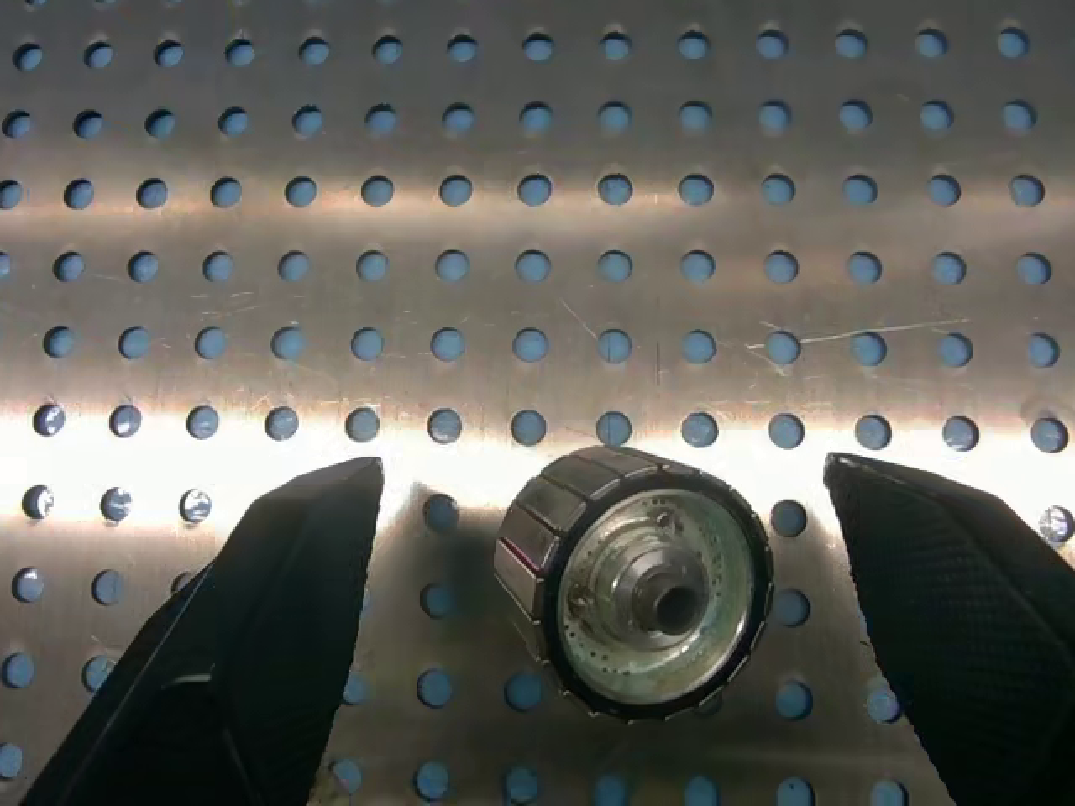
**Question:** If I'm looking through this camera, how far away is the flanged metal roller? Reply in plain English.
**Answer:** The scene depth at the flanged metal roller is 8.5 centimeters.

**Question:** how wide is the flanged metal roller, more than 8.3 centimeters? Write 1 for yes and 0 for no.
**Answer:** 0

